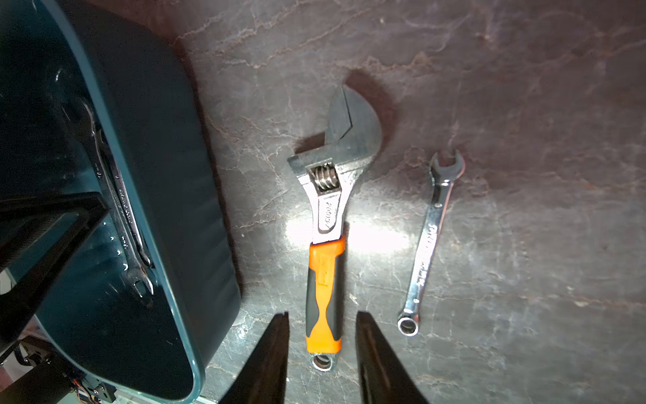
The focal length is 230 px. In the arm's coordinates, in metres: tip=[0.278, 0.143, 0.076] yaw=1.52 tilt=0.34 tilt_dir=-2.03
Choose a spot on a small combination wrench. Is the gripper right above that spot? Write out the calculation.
Small combination wrench: at (429, 241)
Going straight down, the gripper lands at: (351, 246)
Error right in the image ≈ 0.047 m
Error up in the image ≈ 0.011 m
Image right, in the arm's axes = (cos(yaw), sin(yaw)) = (cos(1.52), sin(1.52)) = (0.051, 0.999)
Image up, in the arm's axes = (-sin(yaw), cos(yaw)) = (-0.999, 0.051)
Move = error right × image right + error up × image up = 0.047 × (0.051, 0.999) + 0.011 × (-0.999, 0.051) = (-0.009, 0.048) m
Target = tip + move = (0.278, 0.143) + (-0.009, 0.048) = (0.269, 0.191) m
Distance to move = √((-0.009)² + 0.048²) = 0.049 m
Lined up (within 0.02 m)? 0.049 ≥ 0.02, so no
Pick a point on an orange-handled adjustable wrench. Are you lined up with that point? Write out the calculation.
Orange-handled adjustable wrench: at (325, 224)
Going straight down, the gripper lands at: (351, 246)
Error right in the image ≈ -0.015 m
Error up in the image ≈ 0.017 m
Image right, in the arm's axes = (cos(yaw), sin(yaw)) = (cos(1.52), sin(1.52)) = (0.051, 0.999)
Image up, in the arm's axes = (-sin(yaw), cos(yaw)) = (-0.999, 0.051)
Move = error right × image right + error up × image up = -0.015 × (0.051, 0.999) + 0.017 × (-0.999, 0.051) = (-0.018, -0.014) m
Target = tip + move = (0.278, 0.143) + (-0.018, -0.014) = (0.260, 0.129) m
Distance to move = √((-0.018)² + (-0.014)²) = 0.023 m
Lined up (within 0.02 m)? 0.023 ≥ 0.02, so no
